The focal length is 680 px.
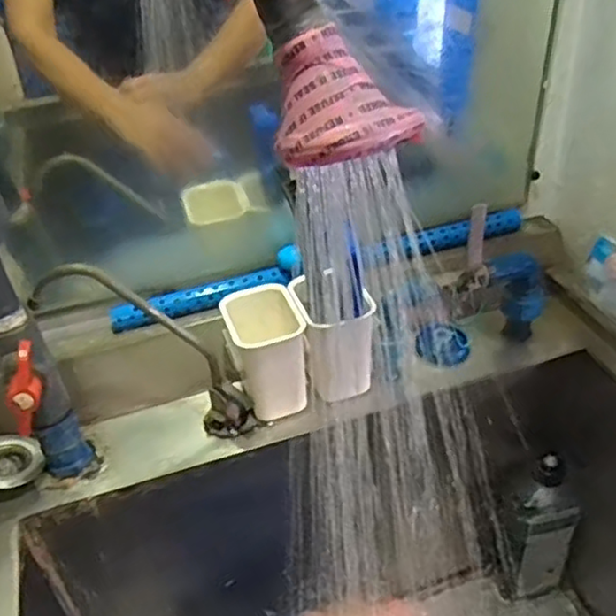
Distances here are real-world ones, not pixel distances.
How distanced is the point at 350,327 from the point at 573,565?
484mm

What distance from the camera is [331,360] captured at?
68.5 cm

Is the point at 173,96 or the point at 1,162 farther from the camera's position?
the point at 173,96

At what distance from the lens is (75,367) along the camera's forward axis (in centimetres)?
69.8

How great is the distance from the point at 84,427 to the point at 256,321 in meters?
0.211

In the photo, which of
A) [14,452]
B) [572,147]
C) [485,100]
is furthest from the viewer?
[485,100]

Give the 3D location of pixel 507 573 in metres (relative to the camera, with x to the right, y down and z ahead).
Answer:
(0.264, 0.350, 0.894)

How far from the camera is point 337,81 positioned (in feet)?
0.991

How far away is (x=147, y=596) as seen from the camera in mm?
851

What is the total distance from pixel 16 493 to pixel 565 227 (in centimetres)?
66.9

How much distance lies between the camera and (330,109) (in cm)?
30.0

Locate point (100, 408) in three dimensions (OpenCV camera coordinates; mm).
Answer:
(-216, 105, 706)

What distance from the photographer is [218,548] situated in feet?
2.862

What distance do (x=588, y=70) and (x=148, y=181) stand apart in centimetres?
65.1

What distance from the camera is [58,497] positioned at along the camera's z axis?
641mm

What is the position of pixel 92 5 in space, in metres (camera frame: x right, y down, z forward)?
(-0.369, -0.517, 1.171)

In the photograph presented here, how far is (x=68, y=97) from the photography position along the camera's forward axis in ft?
3.609

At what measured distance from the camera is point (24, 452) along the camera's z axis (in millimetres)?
670

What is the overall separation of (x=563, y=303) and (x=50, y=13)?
93.1cm

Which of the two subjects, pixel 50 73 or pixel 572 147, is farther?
pixel 50 73

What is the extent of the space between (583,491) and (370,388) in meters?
0.321

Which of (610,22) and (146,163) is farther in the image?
(146,163)

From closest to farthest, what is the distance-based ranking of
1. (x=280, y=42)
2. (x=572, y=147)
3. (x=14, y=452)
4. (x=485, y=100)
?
1. (x=280, y=42)
2. (x=14, y=452)
3. (x=572, y=147)
4. (x=485, y=100)
